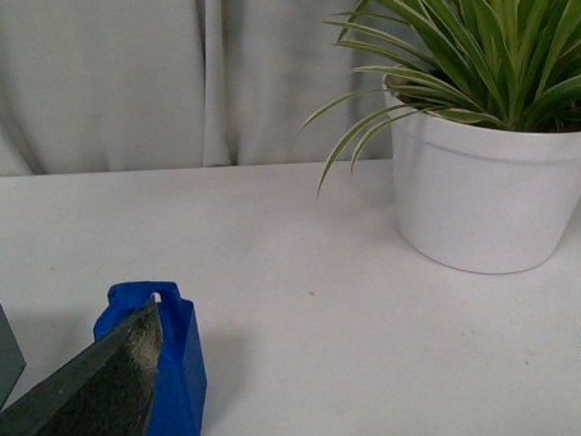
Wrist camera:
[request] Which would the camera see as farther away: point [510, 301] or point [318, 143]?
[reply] point [318, 143]
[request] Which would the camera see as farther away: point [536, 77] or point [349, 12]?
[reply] point [349, 12]
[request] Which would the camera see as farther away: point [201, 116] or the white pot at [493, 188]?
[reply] point [201, 116]
